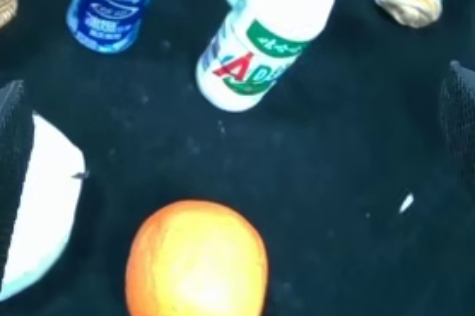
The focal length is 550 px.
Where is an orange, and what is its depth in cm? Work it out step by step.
Location: (195, 267)
Opposite edges: (127, 266), (265, 289)
Span in the image = sqrt((265 - 127)^2 + (289 - 266)^2) = 140 px
Physical span: about 6.7 cm
Depth = focal length * physical span / span in the image = 550 * 6.7 / 140 = 26.3 cm
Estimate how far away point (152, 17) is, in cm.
40.7
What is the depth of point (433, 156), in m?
0.436
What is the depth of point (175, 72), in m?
0.388
